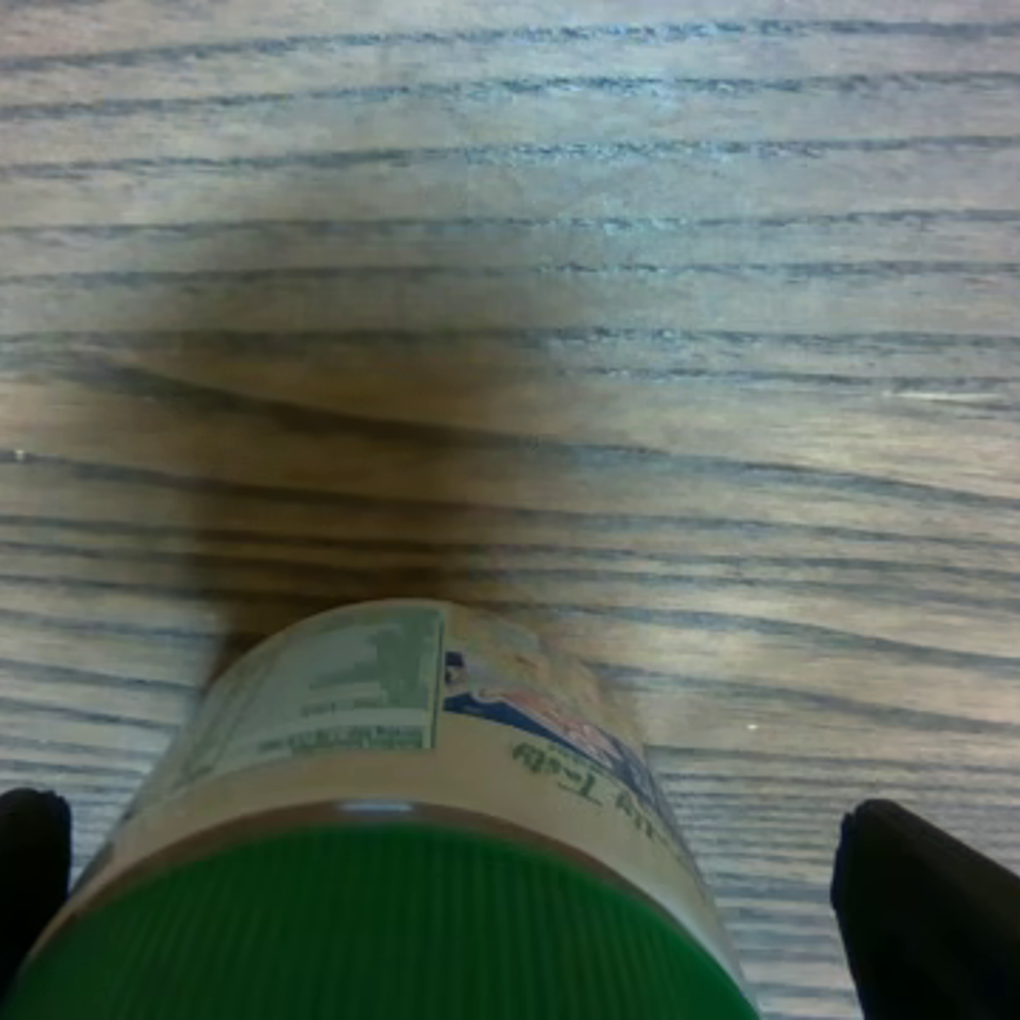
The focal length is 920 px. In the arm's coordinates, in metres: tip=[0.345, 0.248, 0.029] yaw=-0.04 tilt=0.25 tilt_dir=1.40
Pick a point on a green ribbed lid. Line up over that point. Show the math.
Green ribbed lid: at (364, 922)
Spot straight below the gripper: (450, 708)
Error right in the picture: about -0.007 m
Error up in the picture: about 0.012 m (as if seen from straight overhead; perspective puts the point's pixel below the landing spot)
Picture right, in the arm's axes = (cos(yaw), sin(yaw)) = (cos(-0.04), sin(-0.04)) = (0.999, -0.040)
Picture up, in the arm's axes = (-sin(yaw), cos(yaw)) = (0.040, 0.999)
Move = error right * picture right + error up * picture up = -0.007 * (0.999, -0.040) + 0.012 * (0.040, 0.999) = (-0.007, 0.012) m
Target = tip + move = (0.345, 0.248) + (-0.007, 0.012) = (0.338, 0.260) m
Length of the move = sqrt((-0.007)^2 + 0.012^2) = 0.014 m
Already lined up (within 0.02 m)? 0.014 < 0.02, so yes
